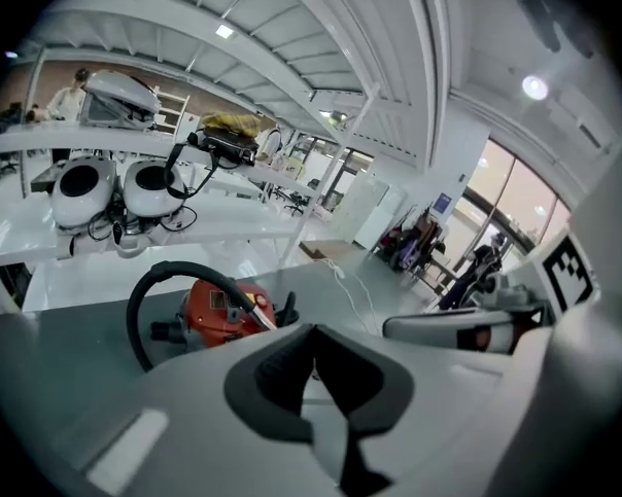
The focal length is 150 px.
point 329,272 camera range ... 1.75 m.
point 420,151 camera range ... 2.47 m.
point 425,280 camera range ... 3.19 m.
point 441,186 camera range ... 3.02 m.
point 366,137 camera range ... 3.86 m.
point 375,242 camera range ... 3.63 m.
